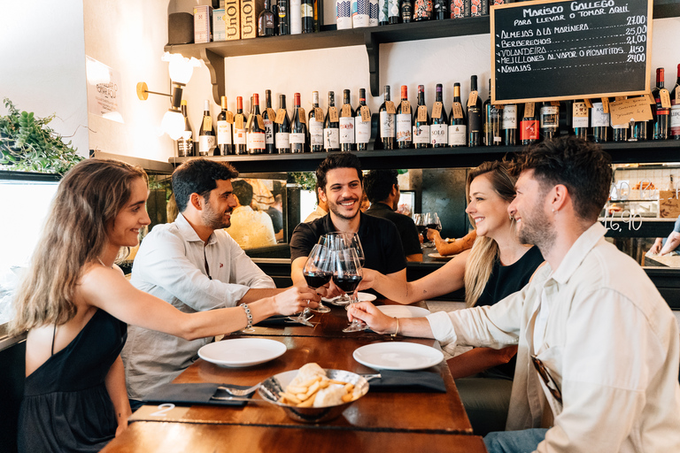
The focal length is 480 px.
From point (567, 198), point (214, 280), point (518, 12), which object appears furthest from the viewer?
point (518, 12)

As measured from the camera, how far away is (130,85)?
2.99 m

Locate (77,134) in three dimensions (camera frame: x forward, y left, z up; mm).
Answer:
(2543, 1391, 486)

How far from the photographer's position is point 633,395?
915 mm

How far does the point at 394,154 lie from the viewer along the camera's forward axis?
2953 millimetres

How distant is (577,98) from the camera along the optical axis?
270 centimetres

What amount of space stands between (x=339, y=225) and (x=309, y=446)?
5.78 ft

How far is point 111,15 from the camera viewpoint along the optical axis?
109 inches

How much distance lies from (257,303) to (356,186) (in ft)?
3.77

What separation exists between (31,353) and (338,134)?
2179 millimetres

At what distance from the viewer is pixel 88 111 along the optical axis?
2551mm

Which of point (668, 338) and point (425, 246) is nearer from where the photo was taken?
point (668, 338)

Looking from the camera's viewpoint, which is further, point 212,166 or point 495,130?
point 495,130

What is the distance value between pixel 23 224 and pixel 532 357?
1.74m

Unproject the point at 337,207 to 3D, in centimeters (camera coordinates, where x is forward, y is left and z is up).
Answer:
(250, 1, 10)

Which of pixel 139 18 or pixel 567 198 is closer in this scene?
pixel 567 198

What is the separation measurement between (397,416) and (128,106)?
107 inches

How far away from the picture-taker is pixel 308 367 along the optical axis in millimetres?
953

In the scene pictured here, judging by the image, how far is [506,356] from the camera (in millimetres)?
1666

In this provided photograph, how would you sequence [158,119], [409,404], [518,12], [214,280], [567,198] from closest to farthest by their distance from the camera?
1. [409,404]
2. [567,198]
3. [214,280]
4. [518,12]
5. [158,119]

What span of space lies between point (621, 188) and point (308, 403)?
9.00 feet

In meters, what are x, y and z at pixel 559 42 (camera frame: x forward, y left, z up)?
(2.72, -1.24, 1.04)

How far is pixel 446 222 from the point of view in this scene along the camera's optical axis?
10.3ft
